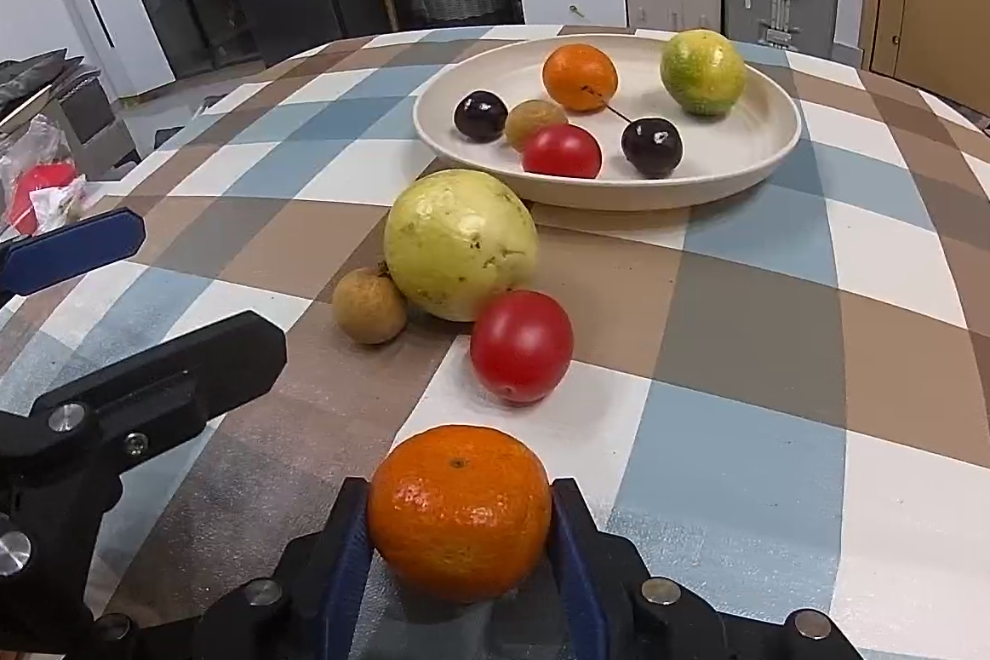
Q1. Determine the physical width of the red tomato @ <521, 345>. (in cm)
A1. Roughly 3.6 cm.

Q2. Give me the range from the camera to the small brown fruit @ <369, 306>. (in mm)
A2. Roughly 187 mm.

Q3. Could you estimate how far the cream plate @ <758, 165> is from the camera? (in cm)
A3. Roughly 19.1 cm.

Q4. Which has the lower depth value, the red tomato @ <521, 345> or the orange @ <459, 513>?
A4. The orange.

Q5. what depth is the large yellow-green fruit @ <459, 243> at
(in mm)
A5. Roughly 166 mm.

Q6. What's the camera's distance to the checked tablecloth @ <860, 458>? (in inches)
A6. Roughly 5.3 in.

